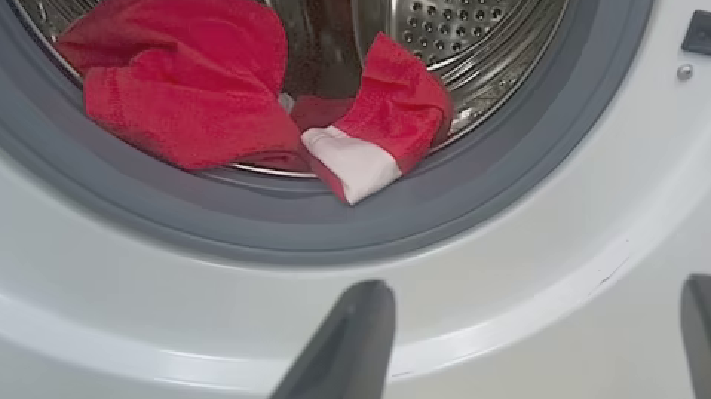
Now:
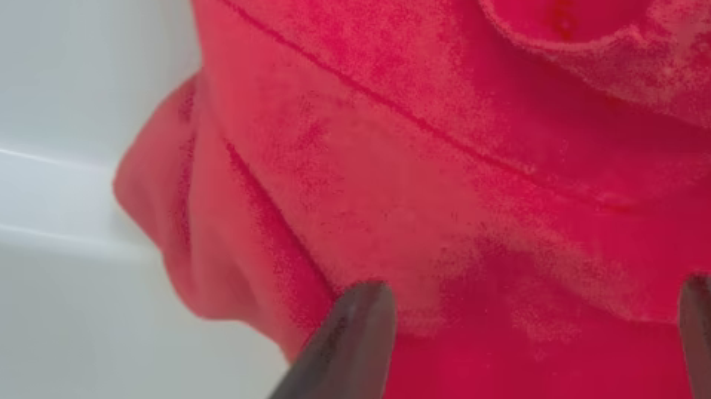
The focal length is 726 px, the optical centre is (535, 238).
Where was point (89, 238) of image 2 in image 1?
[237, 368]
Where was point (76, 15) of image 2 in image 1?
[246, 276]
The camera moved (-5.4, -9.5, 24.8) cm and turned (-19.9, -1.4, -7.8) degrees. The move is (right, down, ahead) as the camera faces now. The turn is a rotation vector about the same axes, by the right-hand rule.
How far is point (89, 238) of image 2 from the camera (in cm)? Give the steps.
Same point in image 1: (237, 368)
Lens distortion: small
Without the rotation = (237, 368) rotated by (19.9, 1.4, 7.8) degrees = (258, 73)
Shift in x = 258 - 89 = 169 px
Pixels from centre = 258 - 535 = -277 px
Depth = (focal length * move right - pixels from centre * move ahead) / shift = (726 * (-5.4) - (-277) * 24.8) / 169 = (-3920.4 - (-6869.6)) / 169 = 2949.2 / 169 = 17.5 cm
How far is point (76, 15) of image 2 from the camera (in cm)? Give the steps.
Same point in image 1: (246, 276)
Lens distortion: too large to triangulate
Depth ~ 13.6 cm
